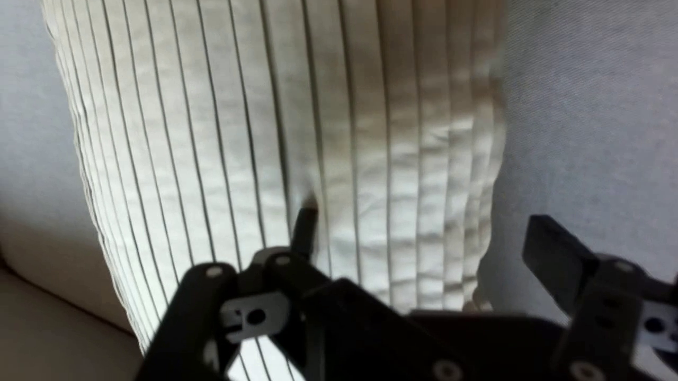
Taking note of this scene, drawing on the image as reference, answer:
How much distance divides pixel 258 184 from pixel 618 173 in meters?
0.215

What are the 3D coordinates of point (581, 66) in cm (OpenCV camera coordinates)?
(13.7, -7.1, 22.4)

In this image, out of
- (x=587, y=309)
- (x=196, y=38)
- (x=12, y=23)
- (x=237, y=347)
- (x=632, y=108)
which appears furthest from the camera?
(x=12, y=23)

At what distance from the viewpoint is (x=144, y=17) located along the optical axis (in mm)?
150

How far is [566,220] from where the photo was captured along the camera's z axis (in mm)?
251

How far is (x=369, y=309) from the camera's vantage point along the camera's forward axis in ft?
0.287

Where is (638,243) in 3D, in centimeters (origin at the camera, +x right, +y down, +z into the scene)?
(18.3, 3.3, 24.2)

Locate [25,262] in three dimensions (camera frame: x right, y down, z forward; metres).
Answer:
(-0.446, 0.101, 0.547)

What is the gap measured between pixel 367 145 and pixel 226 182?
0.197 feet

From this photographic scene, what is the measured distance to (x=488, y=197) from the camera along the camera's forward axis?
0.592ft

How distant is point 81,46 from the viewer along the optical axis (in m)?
0.169

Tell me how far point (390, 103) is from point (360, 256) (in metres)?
0.064

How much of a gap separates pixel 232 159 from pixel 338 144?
0.043m

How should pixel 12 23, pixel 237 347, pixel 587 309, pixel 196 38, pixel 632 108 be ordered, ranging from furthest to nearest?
pixel 12 23 > pixel 632 108 > pixel 196 38 > pixel 237 347 > pixel 587 309

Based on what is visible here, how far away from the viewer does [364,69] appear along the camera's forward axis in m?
0.144

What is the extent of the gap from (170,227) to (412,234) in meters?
0.107

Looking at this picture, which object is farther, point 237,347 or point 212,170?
point 212,170

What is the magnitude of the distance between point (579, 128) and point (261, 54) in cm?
19.6

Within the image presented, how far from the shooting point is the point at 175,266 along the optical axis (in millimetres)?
180

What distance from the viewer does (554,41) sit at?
8.89 inches

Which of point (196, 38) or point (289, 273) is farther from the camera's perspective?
point (196, 38)

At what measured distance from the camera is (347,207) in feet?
0.521

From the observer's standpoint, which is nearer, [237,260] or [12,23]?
[237,260]
